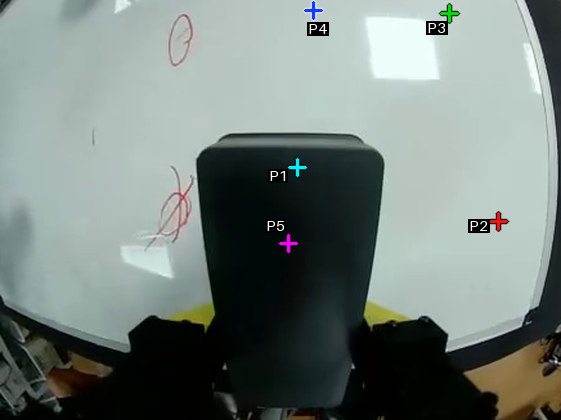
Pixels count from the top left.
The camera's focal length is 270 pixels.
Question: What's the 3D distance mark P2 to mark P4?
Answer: approx 23.4 centimeters

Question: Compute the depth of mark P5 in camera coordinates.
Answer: Roughly 7.5 centimeters.

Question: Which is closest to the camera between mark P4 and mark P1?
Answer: That's mark P1.

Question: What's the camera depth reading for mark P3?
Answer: Estimated at 15.0 centimeters.

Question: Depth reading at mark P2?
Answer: 18.1 centimeters, roughly.

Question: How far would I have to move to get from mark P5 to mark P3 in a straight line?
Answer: ~23.7 centimeters

